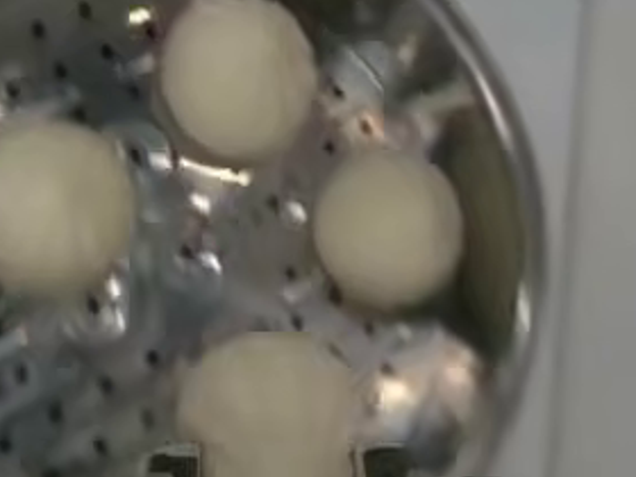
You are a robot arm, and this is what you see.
Input: How far back is the spot at (609, 444) relative to the spot at (219, 298), as seen by the camera? (in m) Leave out the unit.
Output: 0.179
Input: From the spot at (230, 101), how far is the spot at (291, 64)? (in m) Leave out the unit.
Output: 0.032
Input: What's the distance from my viewpoint to the spot at (291, 64)? (in m) Leave out the unit.
Output: 0.344
Input: So how far away from us is the spot at (182, 180) in this picture? (in m) Leave out the unit.
Output: 0.356
